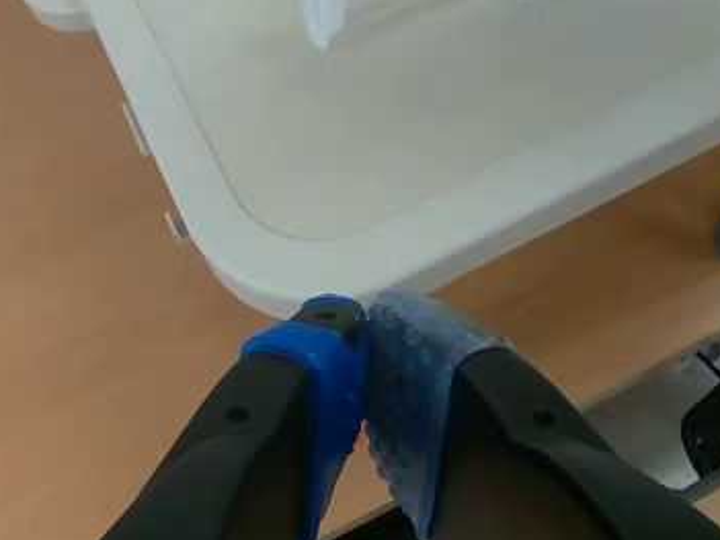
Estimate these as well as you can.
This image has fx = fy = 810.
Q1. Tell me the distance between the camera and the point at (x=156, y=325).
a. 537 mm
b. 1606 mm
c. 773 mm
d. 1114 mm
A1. a. 537 mm

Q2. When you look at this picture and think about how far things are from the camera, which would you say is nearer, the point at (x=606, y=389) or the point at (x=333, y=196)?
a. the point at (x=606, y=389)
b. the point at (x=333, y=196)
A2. b. the point at (x=333, y=196)

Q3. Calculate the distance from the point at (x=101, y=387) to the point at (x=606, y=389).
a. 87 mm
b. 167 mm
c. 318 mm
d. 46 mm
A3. c. 318 mm

